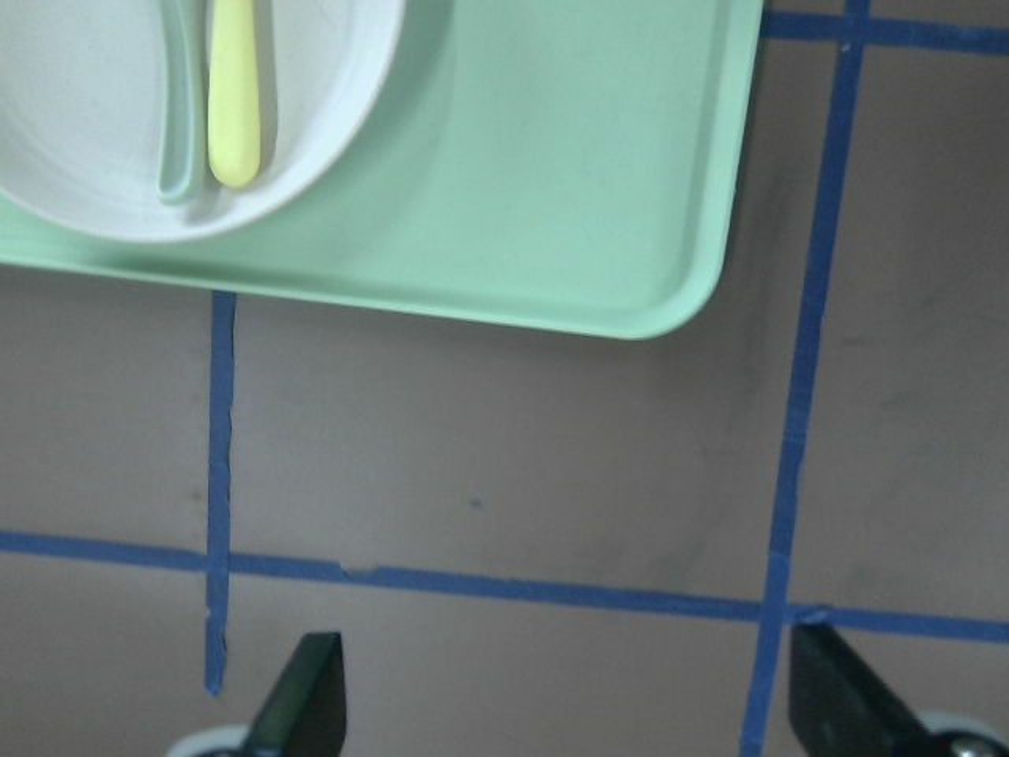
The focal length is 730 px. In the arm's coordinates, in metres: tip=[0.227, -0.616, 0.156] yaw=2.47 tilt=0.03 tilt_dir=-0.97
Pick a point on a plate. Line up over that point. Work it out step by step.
Plate: at (82, 63)
Spot straight below the gripper: (549, 483)
Gap right in the image ~ -0.181 m
Gap up in the image ~ 0.175 m
Image right, in the arm's axes = (cos(yaw), sin(yaw)) = (cos(2.47), sin(2.47)) = (-0.783, 0.622)
Image up, in the arm's axes = (-sin(yaw), cos(yaw)) = (-0.622, -0.783)
Move = gap right * image right + gap up * image up = -0.181 * (-0.783, 0.622) + 0.175 * (-0.622, -0.783) = (0.033, -0.250) m
New position = tip + move = (0.227, -0.616) + (0.033, -0.250) = (0.260, -0.866) m
Distance to move = sqrt(0.033**2 + (-0.250)**2) = 0.252 m
Lined up before moving (within 0.02 m)? 0.252 >= 0.02, so no
